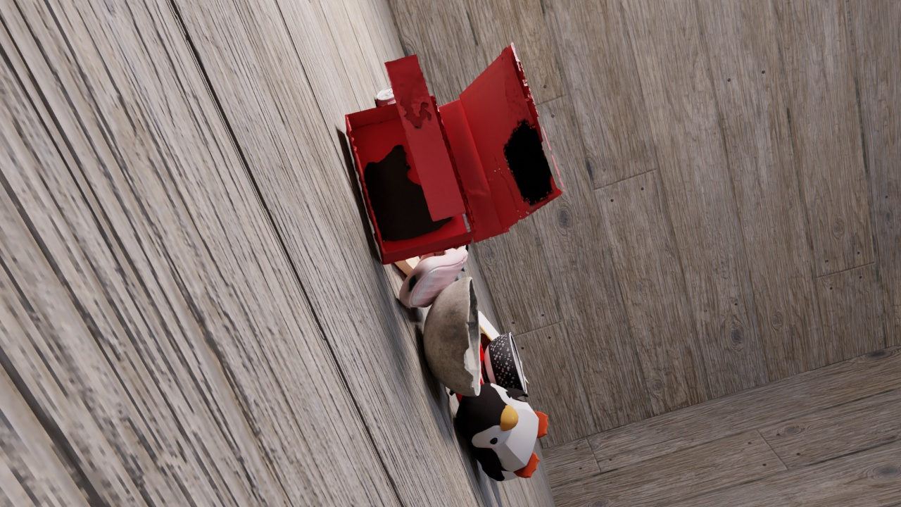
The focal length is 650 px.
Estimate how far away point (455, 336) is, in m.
0.93
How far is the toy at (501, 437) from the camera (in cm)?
108.7
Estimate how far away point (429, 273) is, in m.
0.96
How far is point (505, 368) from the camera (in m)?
1.19
